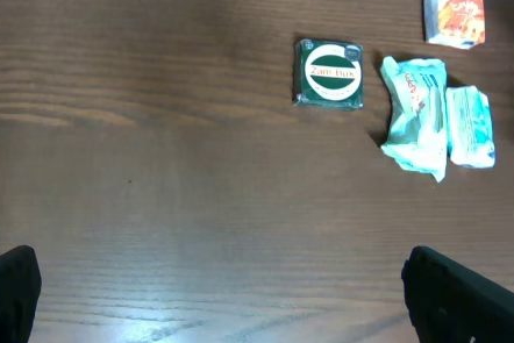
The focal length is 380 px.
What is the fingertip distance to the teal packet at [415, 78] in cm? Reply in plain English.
Right now, the teal packet at [415, 78] is 35 cm from the gripper tips.

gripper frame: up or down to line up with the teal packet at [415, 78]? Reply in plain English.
In the gripper's frame, pointing straight at the teal packet at [415, 78] requires the gripper to move down.

